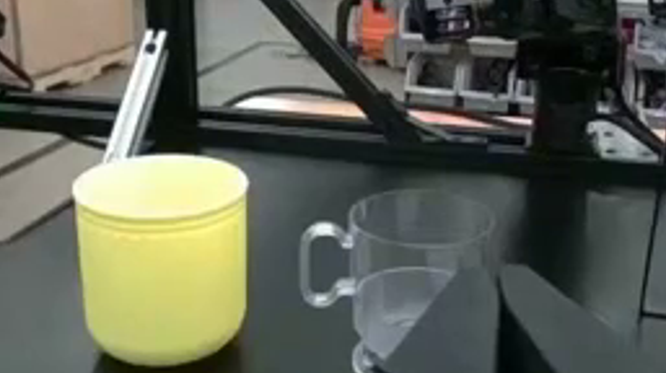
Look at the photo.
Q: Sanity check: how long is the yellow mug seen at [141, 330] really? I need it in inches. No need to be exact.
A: 4 inches
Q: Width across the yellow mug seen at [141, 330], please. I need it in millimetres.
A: 80 millimetres
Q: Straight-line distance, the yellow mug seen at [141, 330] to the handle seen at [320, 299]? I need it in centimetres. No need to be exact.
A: 9 centimetres
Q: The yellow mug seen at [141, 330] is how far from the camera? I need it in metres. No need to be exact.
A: 0.42 metres
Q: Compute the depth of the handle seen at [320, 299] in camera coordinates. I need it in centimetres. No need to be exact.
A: 44 centimetres
